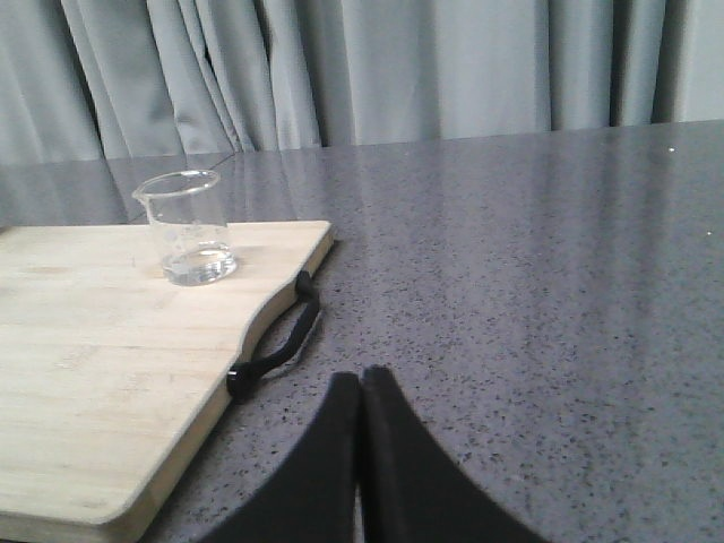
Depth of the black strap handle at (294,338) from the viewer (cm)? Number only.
28.1
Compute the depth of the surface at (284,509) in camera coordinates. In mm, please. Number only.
68
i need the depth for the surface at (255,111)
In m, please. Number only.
0.752
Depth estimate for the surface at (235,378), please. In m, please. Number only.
0.252
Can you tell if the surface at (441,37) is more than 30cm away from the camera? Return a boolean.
true
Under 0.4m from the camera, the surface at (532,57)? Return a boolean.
false
